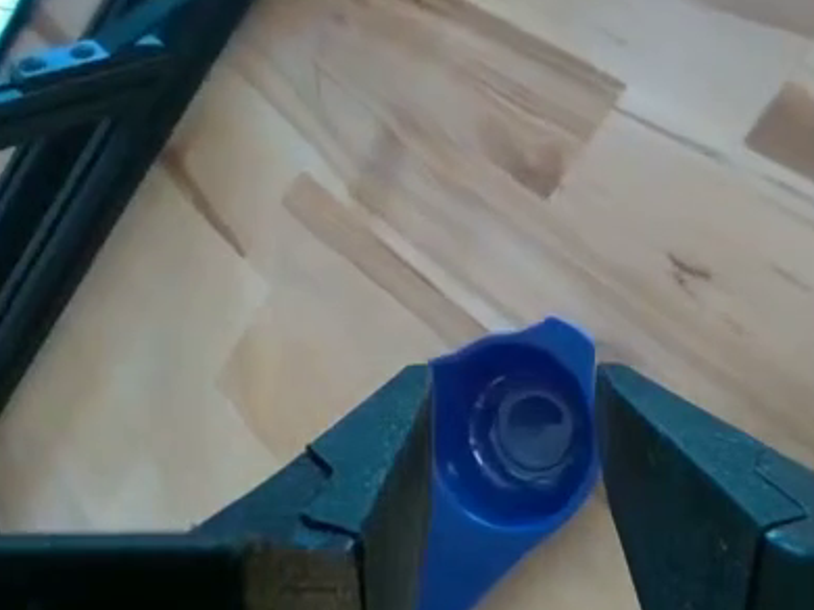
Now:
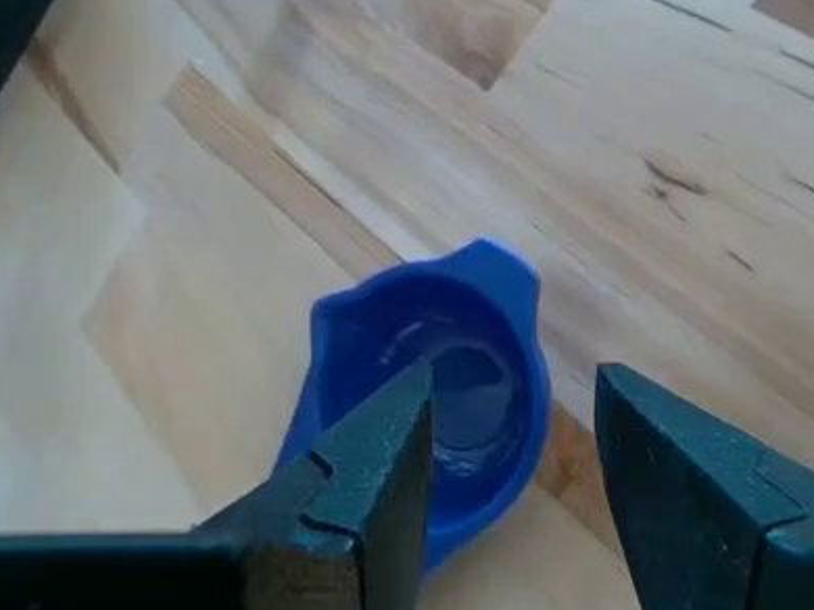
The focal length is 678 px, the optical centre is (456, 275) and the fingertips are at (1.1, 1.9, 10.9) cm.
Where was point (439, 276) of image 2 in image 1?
[520, 344]
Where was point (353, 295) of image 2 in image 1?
[453, 358]
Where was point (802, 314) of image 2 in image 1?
[786, 368]
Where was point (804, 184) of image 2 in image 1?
[782, 273]
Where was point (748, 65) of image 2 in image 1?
[739, 186]
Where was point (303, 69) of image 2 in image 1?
[398, 178]
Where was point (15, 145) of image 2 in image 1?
[148, 233]
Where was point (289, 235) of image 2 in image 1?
[392, 310]
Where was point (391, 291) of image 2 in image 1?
[483, 355]
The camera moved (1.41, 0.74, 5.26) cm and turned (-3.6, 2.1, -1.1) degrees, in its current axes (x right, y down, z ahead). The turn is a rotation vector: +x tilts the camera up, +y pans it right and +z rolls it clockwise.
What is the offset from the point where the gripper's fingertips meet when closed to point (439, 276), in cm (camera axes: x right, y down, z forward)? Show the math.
In image 1: (520, 344)
Lens distortion: small
With the camera's turn undone = (520, 344) rotated by (3.6, -2.1, 1.1) degrees = (494, 302)
Disparity in x = 494 - 439 = 55 px
Pixels from centre = 494 - 456 = 38 px
Depth = (focal length * move right - pixels from centre * move ahead) / disparity = (678 * 1.41 - 38 * 5.26) / 55 = (955.98 - 199.88) / 55 = 756.1 / 55 = 13.7 cm
Right of the camera = (x - centre x) * depth / focal length = (439 - 456) * 13.7 / 678 = -0.3 cm
Down from the camera = (y - centre y) * depth / focal length = (276 - 275) * 13.7 / 678 = 0.0 cm
Offset = (right, down, depth) - fingertips = (-0.3, 0.0, 13.7) - (1.1, 1.9, 10.9) = (-1.4, -1.9, 2.8) cm
Between the fingers? no
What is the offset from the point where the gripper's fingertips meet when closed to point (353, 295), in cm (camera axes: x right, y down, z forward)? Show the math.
In image 1: (453, 358)
Lens distortion: small
With the camera's turn undone = (453, 358) rotated by (3.6, -2.1, 1.1) degrees = (427, 315)
Disparity in x = 427 - 353 = 74 px
Pixels from centre = 427 - 456 = -29 px
Depth = (focal length * move right - pixels from centre * move ahead) / disparity = (678 * 1.41 - (-29) * 5.26) / 74 = (955.98 - (-152.54)) / 74 = 1108.52 / 74 = 15.0 cm
Right of the camera = (x - centre x) * depth / focal length = (353 - 456) * 15.0 / 678 = -2.3 cm
Down from the camera = (y - centre y) * depth / focal length = (295 - 275) * 15.0 / 678 = 0.4 cm
Offset = (right, down, depth) - fingertips = (-2.3, 0.4, 15.0) - (1.1, 1.9, 10.9) = (-3.4, -1.5, 4.1) cm
Between the fingers? no
